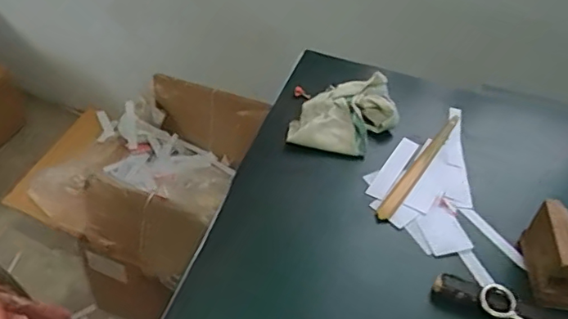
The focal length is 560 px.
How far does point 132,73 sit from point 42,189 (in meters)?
0.599

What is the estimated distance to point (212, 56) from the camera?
1.442 metres

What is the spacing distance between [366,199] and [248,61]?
2.744 ft

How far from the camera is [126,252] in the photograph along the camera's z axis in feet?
3.491

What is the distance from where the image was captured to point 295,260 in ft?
1.829

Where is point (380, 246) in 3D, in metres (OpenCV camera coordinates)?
(0.100, 0.090, 0.578)

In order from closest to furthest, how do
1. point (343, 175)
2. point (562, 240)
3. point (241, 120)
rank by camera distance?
point (562, 240)
point (343, 175)
point (241, 120)

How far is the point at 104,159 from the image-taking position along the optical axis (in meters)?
1.225

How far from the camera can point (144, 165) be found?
48.52 inches

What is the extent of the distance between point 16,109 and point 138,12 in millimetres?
496

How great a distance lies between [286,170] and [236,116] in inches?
22.79

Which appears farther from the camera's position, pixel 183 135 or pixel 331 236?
pixel 183 135

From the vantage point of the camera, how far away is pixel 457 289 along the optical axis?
53.4 cm

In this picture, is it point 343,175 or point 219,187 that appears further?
point 219,187

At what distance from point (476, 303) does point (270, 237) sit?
207mm

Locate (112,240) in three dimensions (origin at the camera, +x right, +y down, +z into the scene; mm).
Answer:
(-322, 151, 1055)

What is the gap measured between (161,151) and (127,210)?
259mm

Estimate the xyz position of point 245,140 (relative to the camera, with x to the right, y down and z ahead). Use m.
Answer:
(-0.084, -0.042, 1.234)

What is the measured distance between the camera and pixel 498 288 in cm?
52.6

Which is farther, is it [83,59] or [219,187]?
[83,59]

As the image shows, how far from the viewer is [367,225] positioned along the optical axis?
23.51 inches

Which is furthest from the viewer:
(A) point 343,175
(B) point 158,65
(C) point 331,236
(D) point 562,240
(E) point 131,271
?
(B) point 158,65

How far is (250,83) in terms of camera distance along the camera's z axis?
1.407 m
